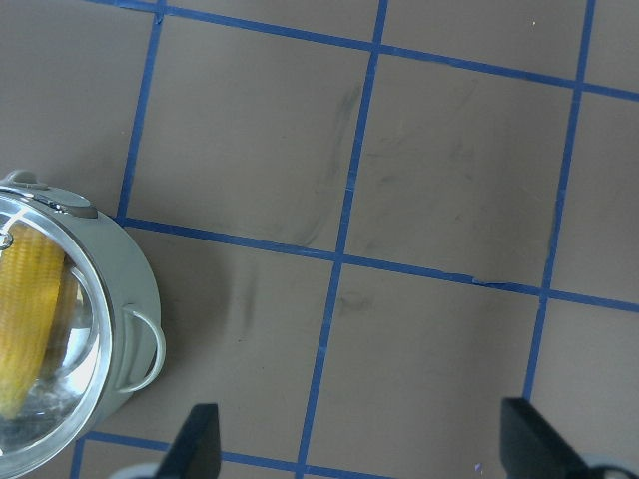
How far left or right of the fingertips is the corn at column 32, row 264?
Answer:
left by 271 millimetres
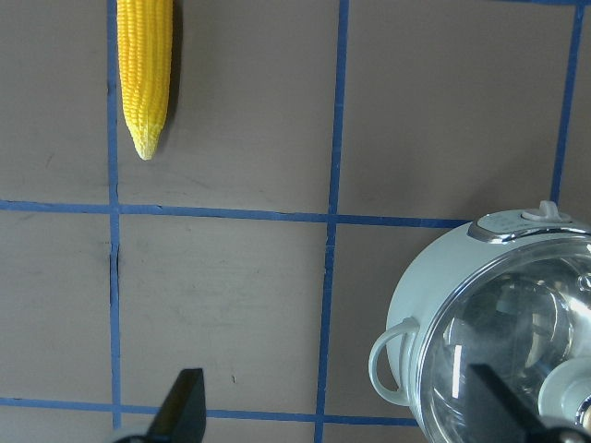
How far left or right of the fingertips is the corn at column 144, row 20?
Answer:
left by 157 millimetres
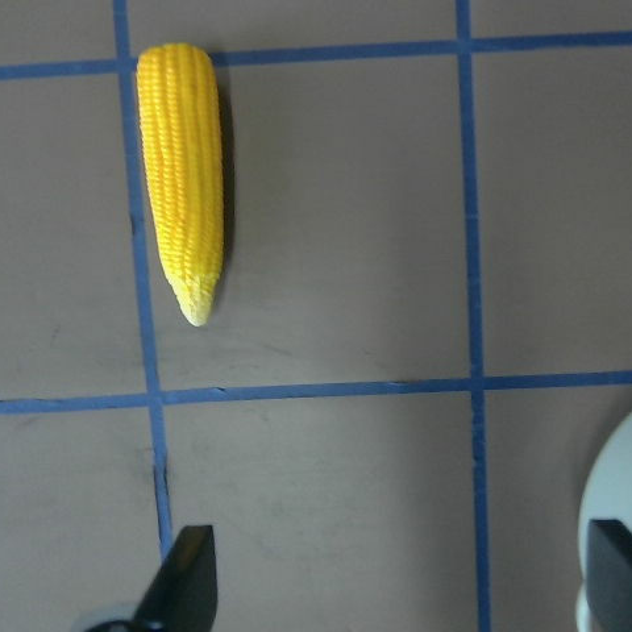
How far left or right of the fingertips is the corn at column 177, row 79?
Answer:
left by 122 millimetres
